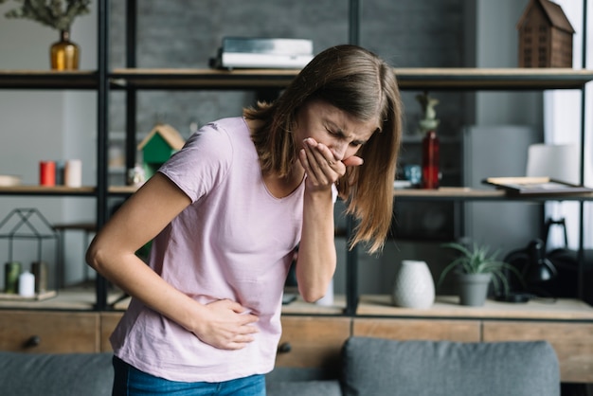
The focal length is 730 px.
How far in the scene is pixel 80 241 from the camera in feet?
20.2

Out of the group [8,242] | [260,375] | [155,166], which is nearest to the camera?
[260,375]

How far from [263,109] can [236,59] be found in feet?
4.01

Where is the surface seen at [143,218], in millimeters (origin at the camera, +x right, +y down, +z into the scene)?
(-258, 34, 1223)

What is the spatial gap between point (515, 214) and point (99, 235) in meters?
3.67

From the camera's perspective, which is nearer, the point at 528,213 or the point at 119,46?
the point at 528,213

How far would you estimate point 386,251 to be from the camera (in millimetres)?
5461

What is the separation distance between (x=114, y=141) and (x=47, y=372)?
161 inches

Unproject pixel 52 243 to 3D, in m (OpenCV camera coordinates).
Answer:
(-1.98, 0.37, 5.89)

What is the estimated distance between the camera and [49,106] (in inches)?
232

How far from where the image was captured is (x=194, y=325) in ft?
4.31

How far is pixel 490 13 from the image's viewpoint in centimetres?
517

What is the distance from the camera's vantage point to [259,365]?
4.65 ft

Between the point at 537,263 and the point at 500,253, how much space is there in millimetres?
1796

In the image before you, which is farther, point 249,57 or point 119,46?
point 119,46

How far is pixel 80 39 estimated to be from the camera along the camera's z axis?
6.09m

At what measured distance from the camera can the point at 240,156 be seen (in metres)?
1.29

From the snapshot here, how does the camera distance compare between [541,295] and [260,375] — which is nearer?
[260,375]

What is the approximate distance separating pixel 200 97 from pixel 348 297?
4.11 metres

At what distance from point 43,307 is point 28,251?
343 cm

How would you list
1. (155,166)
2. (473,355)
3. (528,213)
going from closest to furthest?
1. (473,355)
2. (155,166)
3. (528,213)

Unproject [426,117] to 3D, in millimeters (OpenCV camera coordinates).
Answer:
(519, -319, 2889)

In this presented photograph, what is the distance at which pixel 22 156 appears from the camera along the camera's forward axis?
5.83 m
